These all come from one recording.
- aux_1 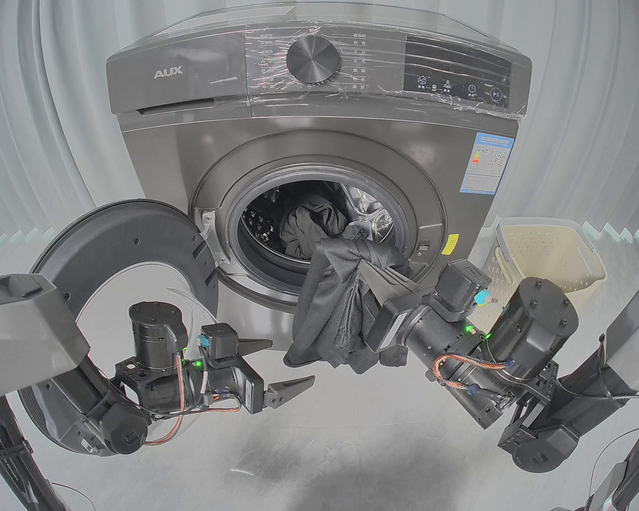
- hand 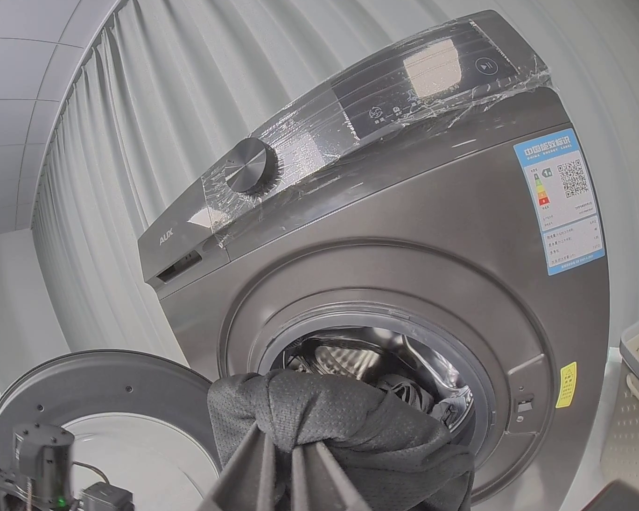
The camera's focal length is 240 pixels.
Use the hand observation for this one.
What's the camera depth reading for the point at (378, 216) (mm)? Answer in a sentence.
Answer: The distance between the camera and the point at (378, 216) comes out to 219 mm.
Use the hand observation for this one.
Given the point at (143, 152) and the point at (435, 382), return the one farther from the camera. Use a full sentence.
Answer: Of the point at (143, 152) and the point at (435, 382), the one with the larger depth is the point at (143, 152).
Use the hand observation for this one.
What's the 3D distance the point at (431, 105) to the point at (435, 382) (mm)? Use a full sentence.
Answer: The vector from the point at (431, 105) to the point at (435, 382) has a length of 560 mm.
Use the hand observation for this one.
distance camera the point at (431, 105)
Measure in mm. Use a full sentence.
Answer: Looking through the camera, the point at (431, 105) is about 178 mm away.
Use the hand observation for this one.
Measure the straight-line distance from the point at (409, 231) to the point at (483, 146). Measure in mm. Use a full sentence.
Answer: distance from the point at (409, 231) to the point at (483, 146) is roughly 96 mm
